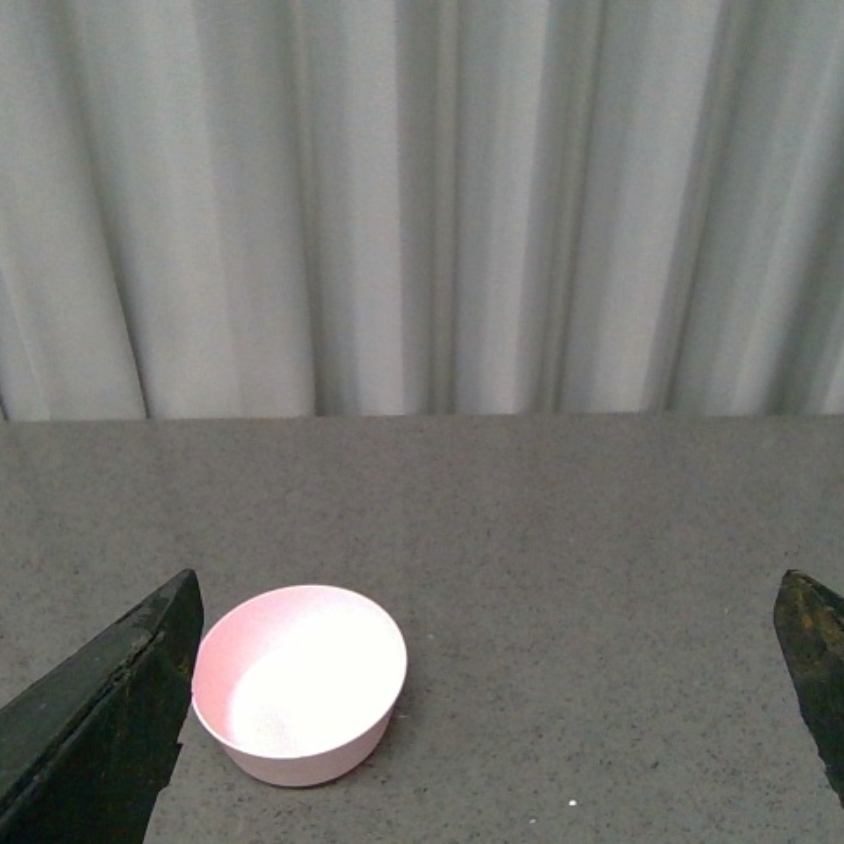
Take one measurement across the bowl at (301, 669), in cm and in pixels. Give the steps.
True size ≈ 12.3 cm
Opposite edges: (298, 586), (298, 785)
Size in the image = 785 - 586 = 199 px
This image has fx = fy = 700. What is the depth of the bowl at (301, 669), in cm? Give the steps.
Depth = focal length × true size / size in the image = 700 × 12.3 / 199 = 43.3 cm
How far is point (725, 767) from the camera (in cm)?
39.1
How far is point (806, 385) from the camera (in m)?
0.773
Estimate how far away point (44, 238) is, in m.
0.607
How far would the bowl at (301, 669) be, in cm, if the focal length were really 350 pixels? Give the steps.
Depth = focal length × true size / size in the image = 350 × 12.3 / 199 = 21.6 cm
